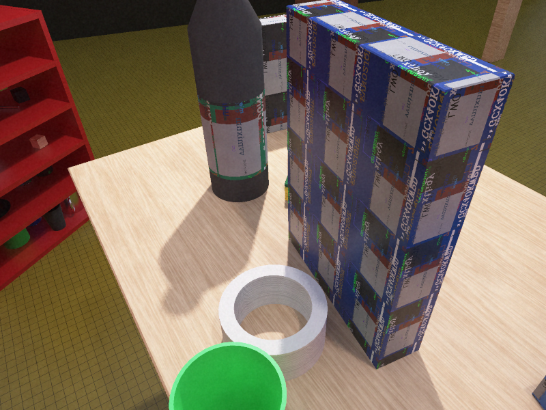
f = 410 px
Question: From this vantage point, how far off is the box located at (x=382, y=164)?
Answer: That's 289 mm.

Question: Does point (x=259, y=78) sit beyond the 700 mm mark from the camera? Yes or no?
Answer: no

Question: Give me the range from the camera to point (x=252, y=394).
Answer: Looks like 333 mm.

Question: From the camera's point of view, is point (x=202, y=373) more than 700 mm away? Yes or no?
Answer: no

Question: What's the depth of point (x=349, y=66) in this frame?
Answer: About 294 mm.

